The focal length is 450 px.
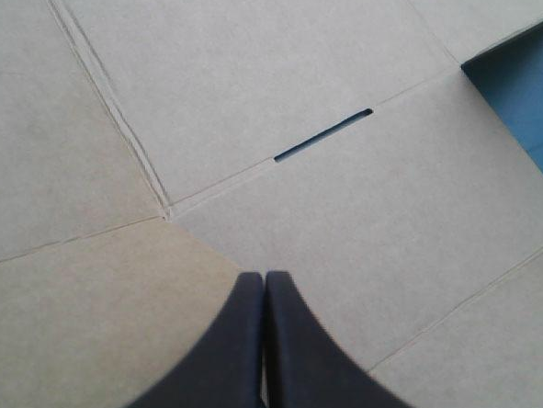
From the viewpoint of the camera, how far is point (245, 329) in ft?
0.29

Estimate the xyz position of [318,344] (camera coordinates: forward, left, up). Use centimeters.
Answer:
(8.4, -0.8, -2.5)

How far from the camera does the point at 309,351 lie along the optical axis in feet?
0.27

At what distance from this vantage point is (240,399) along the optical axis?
2.59 inches

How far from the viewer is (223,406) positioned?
64mm

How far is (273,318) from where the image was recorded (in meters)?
0.09

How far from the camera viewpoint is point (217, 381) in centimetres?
7.1

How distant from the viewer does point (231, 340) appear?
8.4cm

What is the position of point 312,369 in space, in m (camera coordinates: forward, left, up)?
(0.075, -0.007, -0.027)

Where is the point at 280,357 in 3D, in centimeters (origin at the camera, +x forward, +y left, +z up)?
(8.0, -0.2, -2.7)

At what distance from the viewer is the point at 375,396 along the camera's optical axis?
68 millimetres

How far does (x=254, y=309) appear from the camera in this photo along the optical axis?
96mm
